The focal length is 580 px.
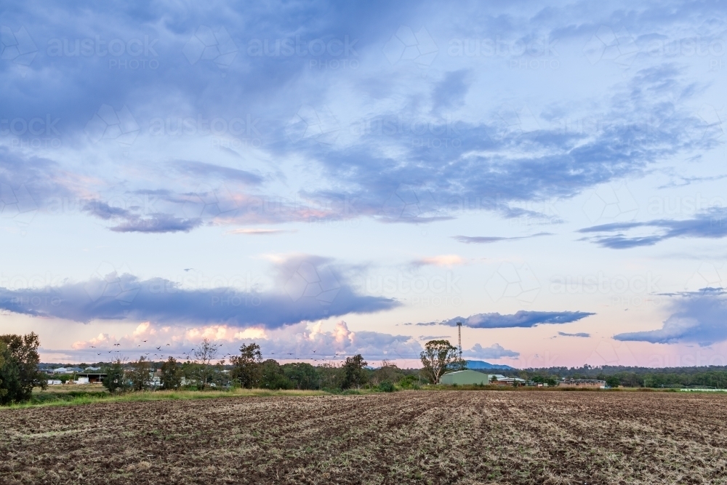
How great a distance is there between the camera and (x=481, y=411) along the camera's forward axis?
43188 mm

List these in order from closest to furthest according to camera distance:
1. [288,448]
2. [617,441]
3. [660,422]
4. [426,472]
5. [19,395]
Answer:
[426,472] → [288,448] → [617,441] → [660,422] → [19,395]

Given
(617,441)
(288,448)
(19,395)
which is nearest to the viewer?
(288,448)

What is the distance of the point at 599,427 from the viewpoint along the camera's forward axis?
3070cm

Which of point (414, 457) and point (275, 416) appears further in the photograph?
point (275, 416)

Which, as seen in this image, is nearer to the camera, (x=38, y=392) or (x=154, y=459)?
(x=154, y=459)

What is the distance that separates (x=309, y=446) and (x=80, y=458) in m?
7.56

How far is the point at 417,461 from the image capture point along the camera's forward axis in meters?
18.2

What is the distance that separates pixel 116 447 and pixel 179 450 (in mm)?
2273

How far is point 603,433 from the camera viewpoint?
27.6 m

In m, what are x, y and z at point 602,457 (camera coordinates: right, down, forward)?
(8.19, 7.38, 19.77)

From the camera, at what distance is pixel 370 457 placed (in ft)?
61.6

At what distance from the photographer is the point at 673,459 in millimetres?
19734

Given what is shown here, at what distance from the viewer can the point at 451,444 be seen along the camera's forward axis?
22109 millimetres

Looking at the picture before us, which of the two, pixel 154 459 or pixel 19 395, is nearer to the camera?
pixel 154 459

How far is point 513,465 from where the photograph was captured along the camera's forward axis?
17828 millimetres

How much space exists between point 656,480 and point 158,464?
1425 cm

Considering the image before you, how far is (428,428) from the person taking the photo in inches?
1123

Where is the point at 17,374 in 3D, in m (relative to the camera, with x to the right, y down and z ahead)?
(-31.28, 11.95, 52.06)

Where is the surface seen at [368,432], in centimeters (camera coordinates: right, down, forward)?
(25, 855, 2598)

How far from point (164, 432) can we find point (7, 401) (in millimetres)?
36149

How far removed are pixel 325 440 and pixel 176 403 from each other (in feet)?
85.1

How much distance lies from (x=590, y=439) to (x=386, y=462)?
460 inches
